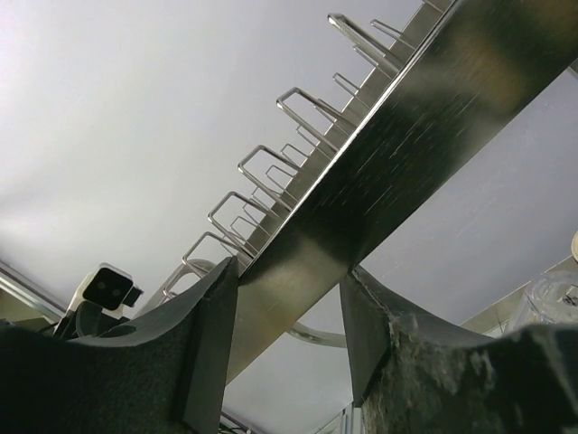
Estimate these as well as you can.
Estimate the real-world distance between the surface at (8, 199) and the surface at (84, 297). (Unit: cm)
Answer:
It's about 47.0 cm.
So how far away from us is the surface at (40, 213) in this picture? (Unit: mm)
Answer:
About 687 mm from the camera.
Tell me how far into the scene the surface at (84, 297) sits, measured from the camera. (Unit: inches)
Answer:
Looks like 15.0 in.
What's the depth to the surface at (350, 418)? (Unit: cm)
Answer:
The camera is 68.3 cm from the surface at (350, 418).
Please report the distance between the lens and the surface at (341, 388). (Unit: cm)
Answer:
Somewhere near 70.7 cm.
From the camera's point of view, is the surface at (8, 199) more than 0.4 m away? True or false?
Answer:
True
